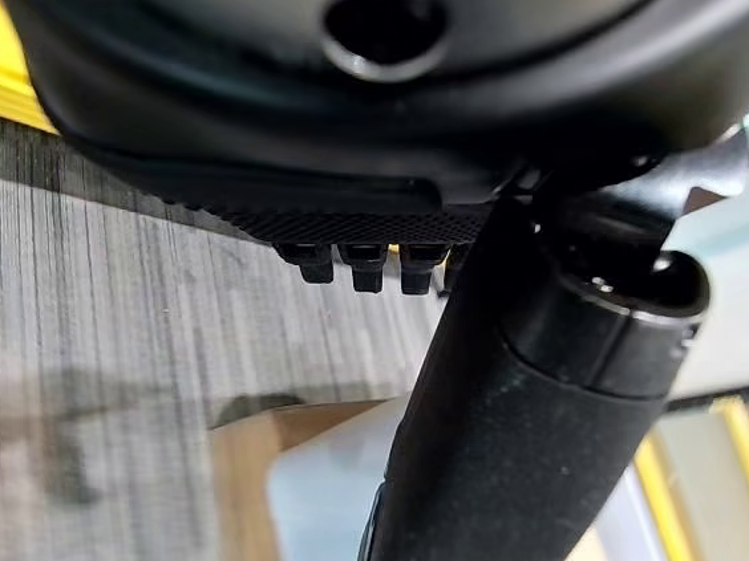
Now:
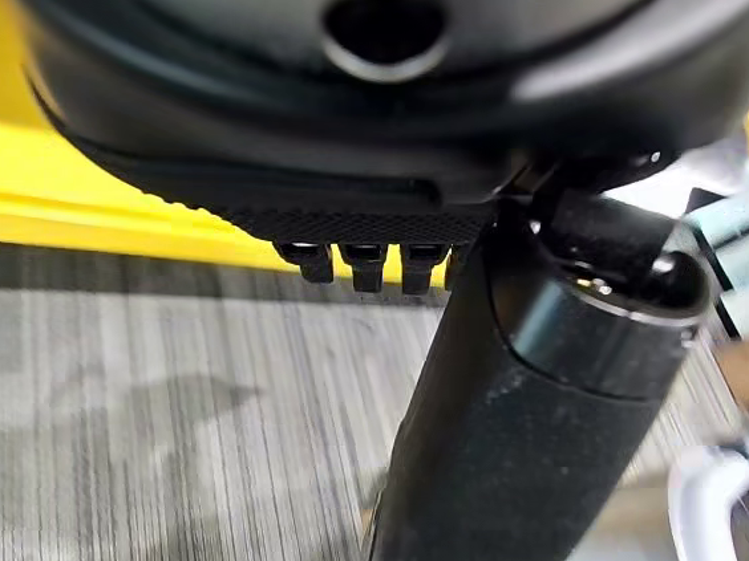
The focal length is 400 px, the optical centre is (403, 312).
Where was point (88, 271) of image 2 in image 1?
out of view
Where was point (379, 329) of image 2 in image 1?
[250, 264]
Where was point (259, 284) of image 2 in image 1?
[111, 192]
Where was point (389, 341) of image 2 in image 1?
[260, 276]
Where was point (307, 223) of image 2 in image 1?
on the gripper
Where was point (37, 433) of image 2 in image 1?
out of view
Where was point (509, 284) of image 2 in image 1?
on the gripper
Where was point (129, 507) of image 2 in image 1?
out of view
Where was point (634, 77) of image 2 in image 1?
on the gripper
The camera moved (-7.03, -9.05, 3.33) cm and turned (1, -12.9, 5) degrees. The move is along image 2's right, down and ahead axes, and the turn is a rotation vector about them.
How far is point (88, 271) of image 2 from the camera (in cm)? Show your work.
Same point in image 1: out of view, so can't triangulate
Depth ≈ 53.5 cm
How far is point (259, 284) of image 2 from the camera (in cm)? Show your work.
Same point in image 1: (111, 192)
Lens distortion: small
Corrected for the turn = (111, 192) rotated by (-1, 12.9, -5) degrees = (225, 233)
Shift in y = 233 − 284 = -51 px
Pixels from centre = 233 − 312 = -79 px
Depth = (focal length × move down − pixels from centre × move ahead) / shift = (400 × (-9.05) − (-79) × 3.33) / (-51) = (-3620 − (-263.07)) / (-51) = -3356.93 / (-51) = 65.8 cm
